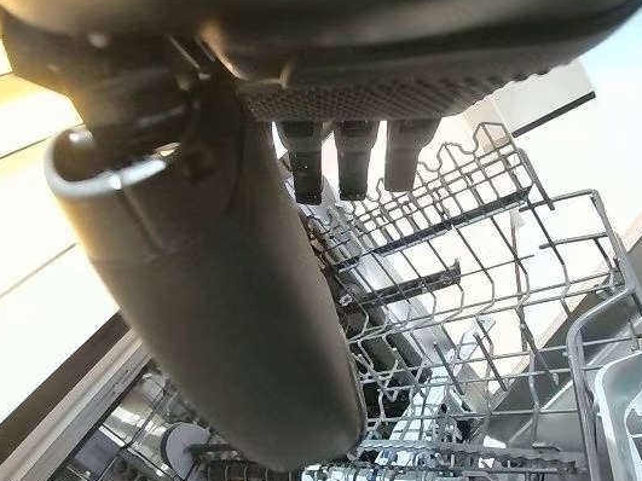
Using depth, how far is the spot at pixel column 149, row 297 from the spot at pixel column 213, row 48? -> Roughly 38 millimeters
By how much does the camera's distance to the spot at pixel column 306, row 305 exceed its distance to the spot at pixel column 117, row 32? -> Roughly 27 millimeters
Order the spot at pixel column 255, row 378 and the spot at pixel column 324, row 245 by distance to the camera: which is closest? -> The spot at pixel column 255, row 378
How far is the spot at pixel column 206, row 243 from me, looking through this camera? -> Roughly 55 millimeters
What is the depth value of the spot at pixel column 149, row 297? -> Roughly 57 millimeters
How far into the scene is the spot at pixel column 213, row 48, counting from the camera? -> Roughly 50 millimeters
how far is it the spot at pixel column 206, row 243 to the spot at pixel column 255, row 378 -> Roughly 30 millimeters
